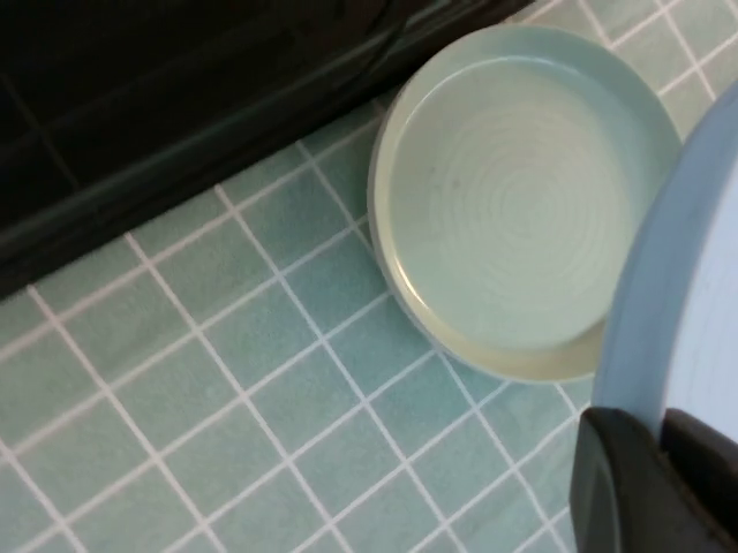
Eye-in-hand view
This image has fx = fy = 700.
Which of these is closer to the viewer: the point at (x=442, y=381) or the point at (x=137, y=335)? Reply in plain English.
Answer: The nearer one is the point at (x=137, y=335).
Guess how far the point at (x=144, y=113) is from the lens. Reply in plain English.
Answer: I'd say 308 mm.
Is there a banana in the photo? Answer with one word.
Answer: No
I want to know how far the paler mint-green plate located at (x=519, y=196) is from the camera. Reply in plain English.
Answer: Looks like 371 mm.
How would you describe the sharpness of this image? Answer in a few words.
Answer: Slightly soft and blurry
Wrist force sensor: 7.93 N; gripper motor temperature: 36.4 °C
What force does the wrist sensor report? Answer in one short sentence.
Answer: The wrist sensor reports a force of 7.93 N.
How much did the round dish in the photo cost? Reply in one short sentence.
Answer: The photo can't show what the dish cost.
